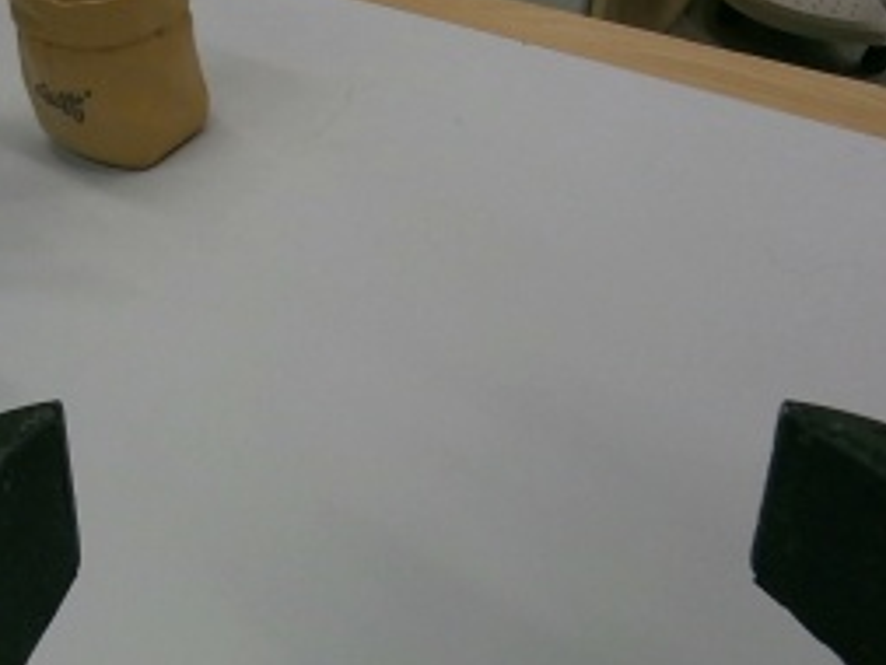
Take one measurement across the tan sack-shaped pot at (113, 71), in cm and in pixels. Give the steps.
Physical span ≈ 7.4 cm
Edge pixels: (27, 79), (192, 51)
Span in pixels = √((192 - 27)² + (79 - 51)²) = 167 px
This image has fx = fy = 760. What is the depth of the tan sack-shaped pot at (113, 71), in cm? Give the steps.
Depth = focal length × physical span / span in pixels = 760 × 7.4 / 167 = 33.7 cm
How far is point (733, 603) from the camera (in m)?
0.198
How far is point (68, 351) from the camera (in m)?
0.275
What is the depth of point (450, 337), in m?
0.270
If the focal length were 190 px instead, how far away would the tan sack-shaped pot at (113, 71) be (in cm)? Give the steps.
Depth = focal length × physical span / span in pixels = 190 × 7.4 / 167 = 8.4 cm
